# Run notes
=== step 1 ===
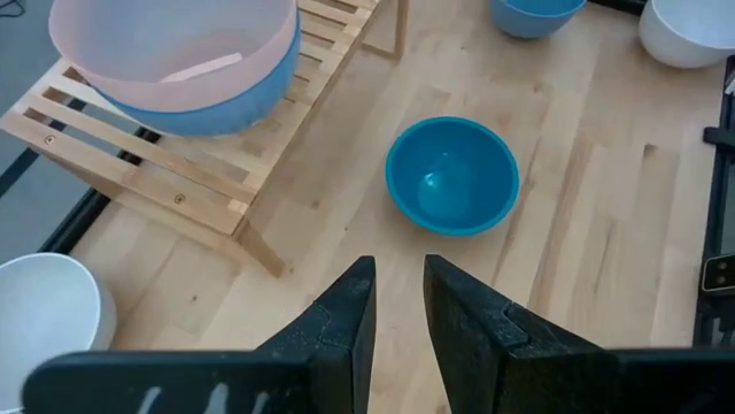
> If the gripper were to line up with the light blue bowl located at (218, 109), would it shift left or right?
left
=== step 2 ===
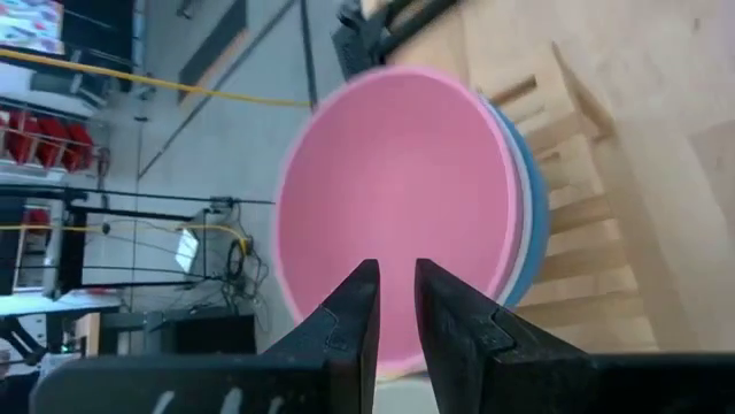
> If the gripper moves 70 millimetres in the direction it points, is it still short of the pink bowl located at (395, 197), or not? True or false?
true
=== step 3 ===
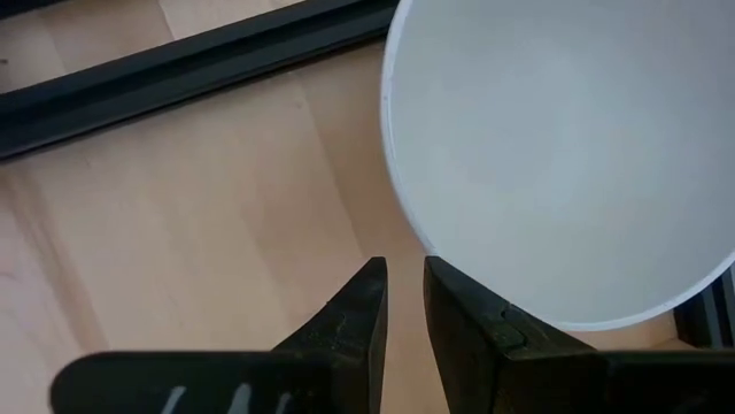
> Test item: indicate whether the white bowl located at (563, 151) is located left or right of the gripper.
right
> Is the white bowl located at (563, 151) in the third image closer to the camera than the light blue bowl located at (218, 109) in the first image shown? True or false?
true
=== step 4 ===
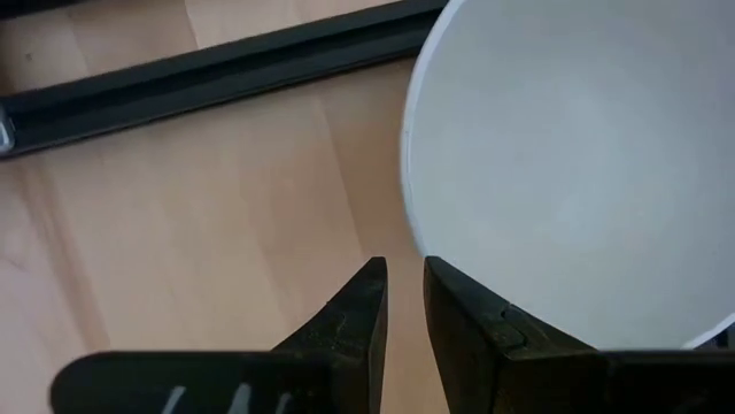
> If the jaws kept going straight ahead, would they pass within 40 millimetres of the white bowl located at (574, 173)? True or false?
false
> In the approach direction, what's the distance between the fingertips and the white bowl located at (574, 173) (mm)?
78 millimetres
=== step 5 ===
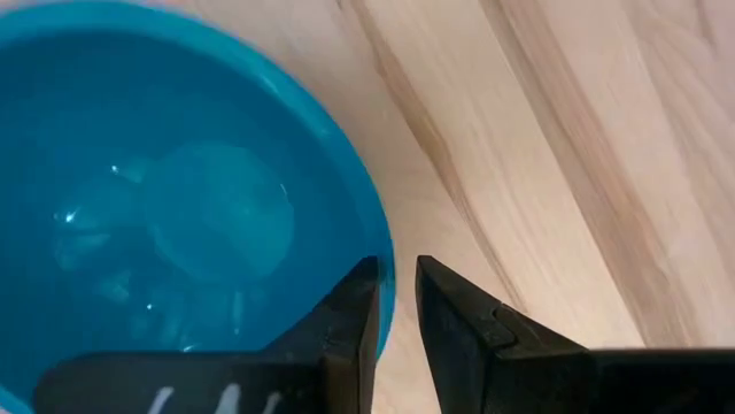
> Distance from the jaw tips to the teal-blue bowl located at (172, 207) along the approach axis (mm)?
62 millimetres
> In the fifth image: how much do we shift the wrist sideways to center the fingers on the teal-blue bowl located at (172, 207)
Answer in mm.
100 millimetres left
